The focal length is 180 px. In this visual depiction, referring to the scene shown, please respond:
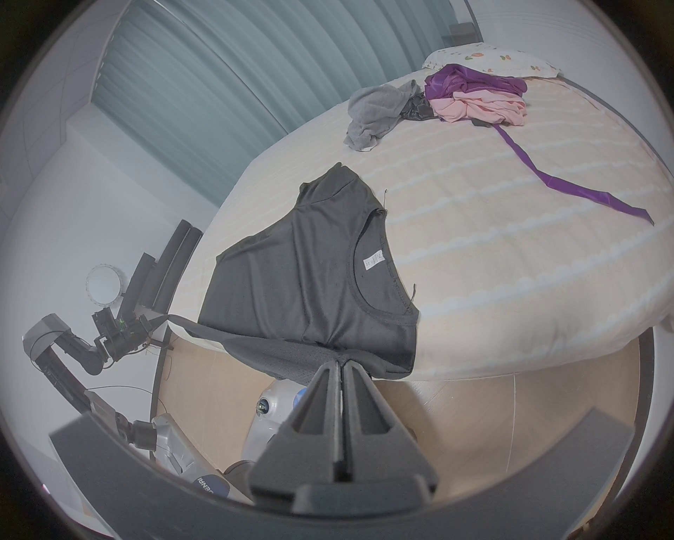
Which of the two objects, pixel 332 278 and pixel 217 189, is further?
pixel 217 189

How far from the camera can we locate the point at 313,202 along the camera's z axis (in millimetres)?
409

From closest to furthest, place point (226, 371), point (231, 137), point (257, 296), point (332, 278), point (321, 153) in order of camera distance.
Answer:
point (332, 278) < point (257, 296) < point (321, 153) < point (226, 371) < point (231, 137)

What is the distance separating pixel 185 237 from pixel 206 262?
1.876 metres

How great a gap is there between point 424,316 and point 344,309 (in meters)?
0.103

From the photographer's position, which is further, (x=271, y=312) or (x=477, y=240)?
(x=271, y=312)

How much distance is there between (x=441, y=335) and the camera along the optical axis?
0.172 meters

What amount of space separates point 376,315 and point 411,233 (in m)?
0.128

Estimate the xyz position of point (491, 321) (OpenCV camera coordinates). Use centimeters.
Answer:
(16.1, 5.3, 14.9)

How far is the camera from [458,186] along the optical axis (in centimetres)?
23.8

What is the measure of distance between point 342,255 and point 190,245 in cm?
255.5

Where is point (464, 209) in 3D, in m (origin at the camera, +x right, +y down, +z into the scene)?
(0.182, -0.087, 0.219)

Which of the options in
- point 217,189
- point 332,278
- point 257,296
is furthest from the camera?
point 217,189

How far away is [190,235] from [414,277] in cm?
271.1

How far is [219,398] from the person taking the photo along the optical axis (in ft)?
2.882

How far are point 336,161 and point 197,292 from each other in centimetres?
68.6

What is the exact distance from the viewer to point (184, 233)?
1.896 m

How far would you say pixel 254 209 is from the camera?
2.096 feet

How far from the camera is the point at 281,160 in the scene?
31.98 inches

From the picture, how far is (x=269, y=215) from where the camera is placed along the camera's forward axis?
53.1cm

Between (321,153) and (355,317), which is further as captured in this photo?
(321,153)

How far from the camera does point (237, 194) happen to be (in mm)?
972

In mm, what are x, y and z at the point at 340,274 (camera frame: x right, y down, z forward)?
(6, 7, 278)
